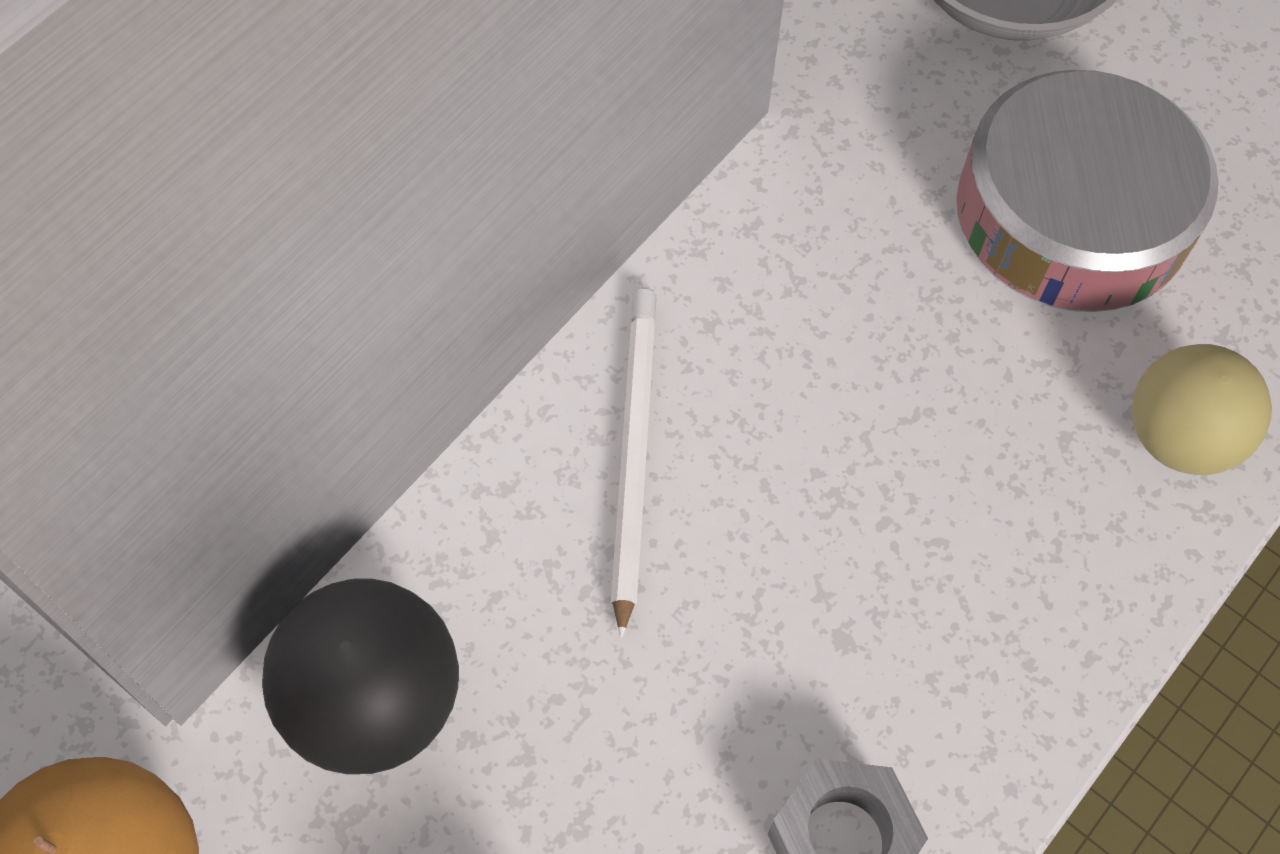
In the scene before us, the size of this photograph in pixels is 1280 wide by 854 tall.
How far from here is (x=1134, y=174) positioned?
1.679ft

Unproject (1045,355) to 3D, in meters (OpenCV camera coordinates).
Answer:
(0.141, -0.025, 0.520)

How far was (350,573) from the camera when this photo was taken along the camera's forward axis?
0.482 m

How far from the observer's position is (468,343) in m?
0.465

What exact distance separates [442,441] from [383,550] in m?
0.041

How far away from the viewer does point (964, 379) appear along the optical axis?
1.691 feet

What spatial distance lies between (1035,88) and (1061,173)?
0.121ft

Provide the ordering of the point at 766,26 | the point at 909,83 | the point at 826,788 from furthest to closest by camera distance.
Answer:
the point at 909,83
the point at 766,26
the point at 826,788

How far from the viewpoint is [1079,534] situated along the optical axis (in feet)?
1.609

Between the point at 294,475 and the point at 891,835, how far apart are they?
19.9 centimetres

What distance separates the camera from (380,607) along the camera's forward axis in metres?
0.422

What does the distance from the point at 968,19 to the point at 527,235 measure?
20.9cm

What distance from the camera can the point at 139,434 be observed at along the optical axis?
34.4 centimetres

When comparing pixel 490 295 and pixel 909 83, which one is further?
pixel 909 83

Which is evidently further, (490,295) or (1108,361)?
(1108,361)

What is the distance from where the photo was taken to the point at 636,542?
18.92 inches

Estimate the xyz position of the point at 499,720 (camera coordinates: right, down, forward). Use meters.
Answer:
(-0.043, 0.091, 0.461)
